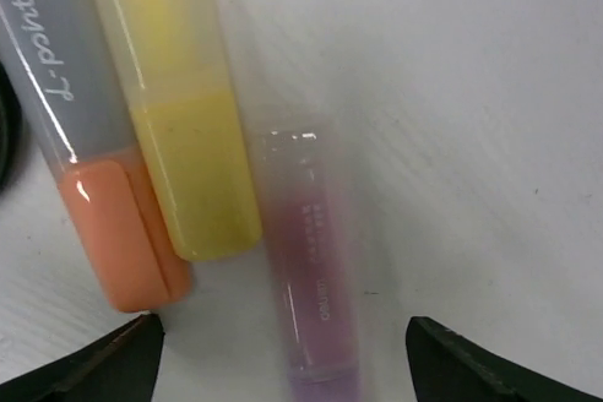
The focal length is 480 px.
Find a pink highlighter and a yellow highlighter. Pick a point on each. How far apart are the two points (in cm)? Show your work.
Pink highlighter: at (300, 211), depth ≈ 12.6 cm
Yellow highlighter: at (158, 11), depth ≈ 9.8 cm
Gap across the image ≈ 4.9 cm
Depth gap = 12.6 - 9.8 = 2.8 cm
Total distance = √(gap across the image² + depth gap²) = √(4.9² + 2.8²) = 5.6 cm
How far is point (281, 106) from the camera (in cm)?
12.3
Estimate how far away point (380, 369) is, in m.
0.174
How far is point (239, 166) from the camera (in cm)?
11.6
